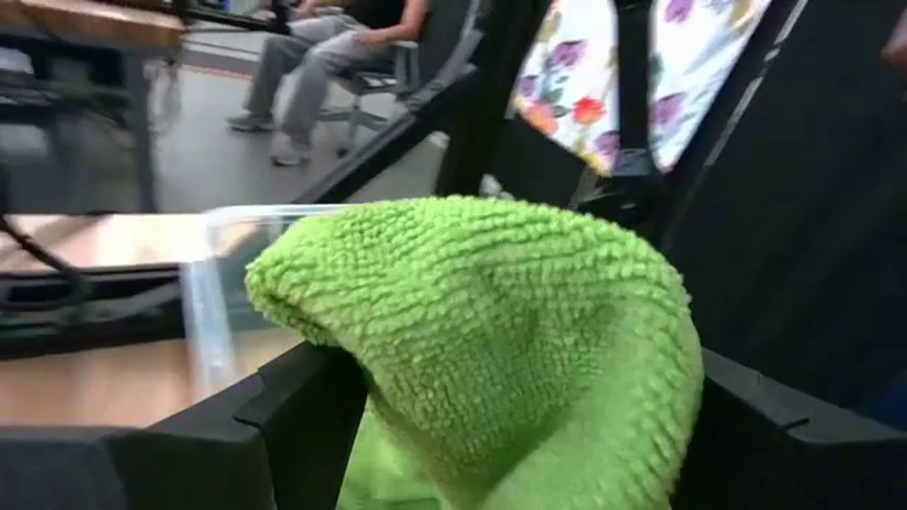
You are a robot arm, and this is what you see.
Q: Please find the distance between the green towel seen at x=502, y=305 and the gripper's fingertips.
A: 3.6 centimetres
